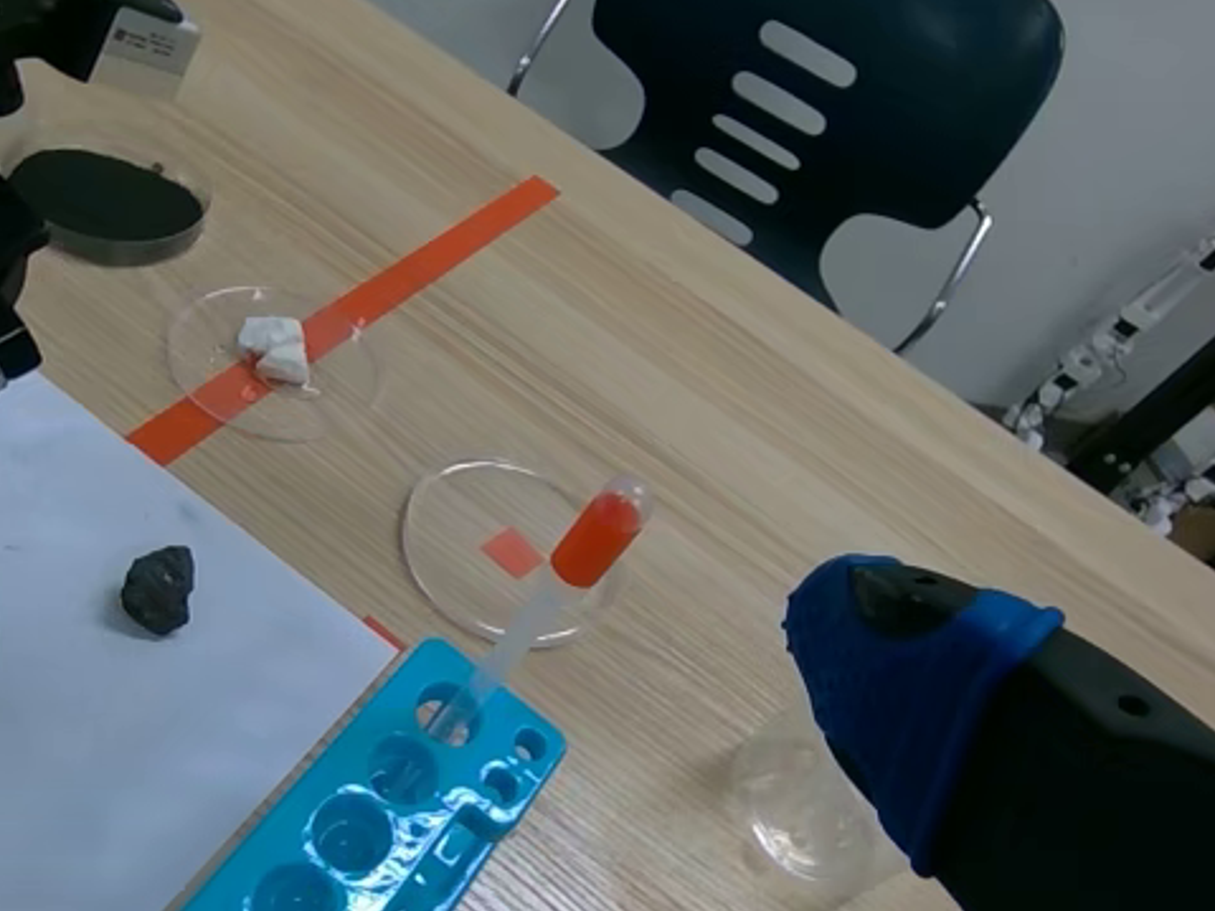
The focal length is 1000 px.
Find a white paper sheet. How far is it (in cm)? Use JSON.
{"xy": [123, 754], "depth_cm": 30.5}
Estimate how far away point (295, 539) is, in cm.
37.5
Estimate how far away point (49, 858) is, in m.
0.28
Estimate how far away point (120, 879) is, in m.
0.28
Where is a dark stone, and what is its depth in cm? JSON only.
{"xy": [155, 589], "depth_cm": 32.4}
